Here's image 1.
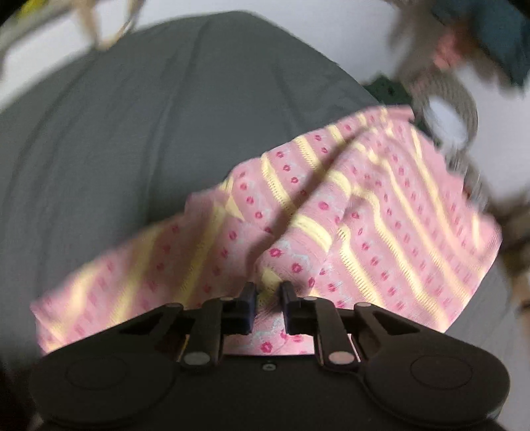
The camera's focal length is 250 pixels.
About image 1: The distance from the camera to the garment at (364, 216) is 20.6 cm.
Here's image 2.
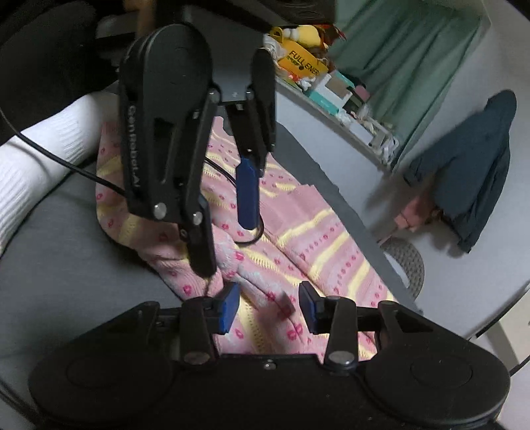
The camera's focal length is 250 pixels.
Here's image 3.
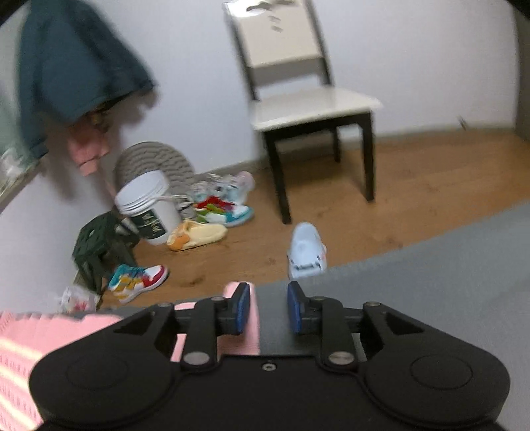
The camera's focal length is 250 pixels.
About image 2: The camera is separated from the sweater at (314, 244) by 32.5 cm.
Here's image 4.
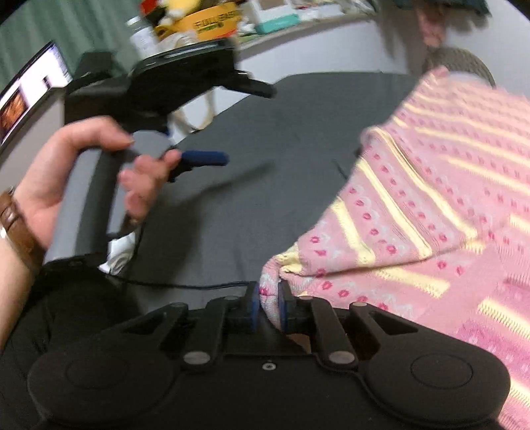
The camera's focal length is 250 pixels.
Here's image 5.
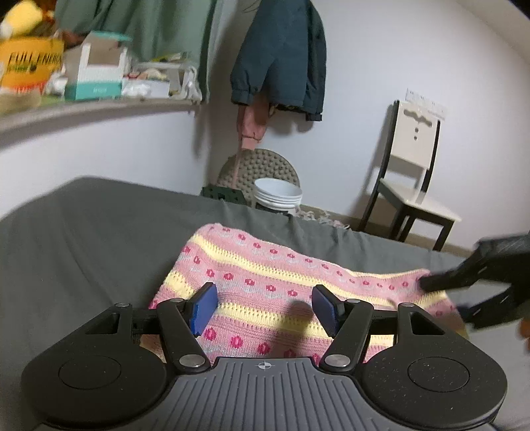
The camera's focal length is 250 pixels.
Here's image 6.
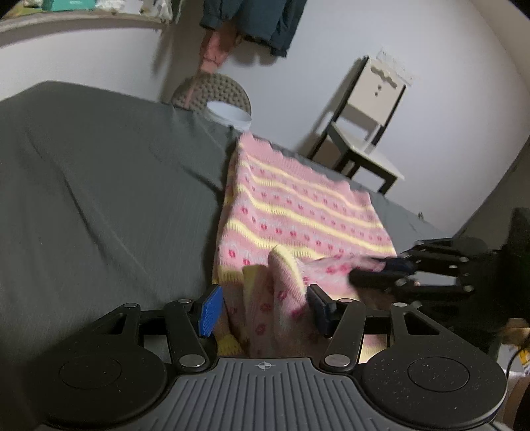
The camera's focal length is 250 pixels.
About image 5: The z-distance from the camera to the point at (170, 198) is 39.6 cm.
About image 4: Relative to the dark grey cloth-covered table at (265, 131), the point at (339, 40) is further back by 39.0 cm.
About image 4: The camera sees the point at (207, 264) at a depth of 24.3 cm.
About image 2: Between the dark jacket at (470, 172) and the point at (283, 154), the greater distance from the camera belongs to the dark jacket at (470, 172).
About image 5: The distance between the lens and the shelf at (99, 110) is 43.5 cm.
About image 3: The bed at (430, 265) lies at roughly 16.6 cm from the camera.
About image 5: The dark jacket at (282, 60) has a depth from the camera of 82.6 cm.
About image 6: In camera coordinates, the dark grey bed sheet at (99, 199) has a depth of 19.8 cm.
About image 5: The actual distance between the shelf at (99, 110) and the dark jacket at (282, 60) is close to 72.2 cm.
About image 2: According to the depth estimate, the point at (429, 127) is 115.3 cm from the camera.
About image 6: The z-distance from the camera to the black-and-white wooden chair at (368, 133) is 146.0 cm.
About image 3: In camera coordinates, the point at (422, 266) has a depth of 16.8 cm.
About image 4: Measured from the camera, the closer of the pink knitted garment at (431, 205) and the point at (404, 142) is the pink knitted garment at (431, 205).
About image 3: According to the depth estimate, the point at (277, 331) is 14.9 cm from the camera.
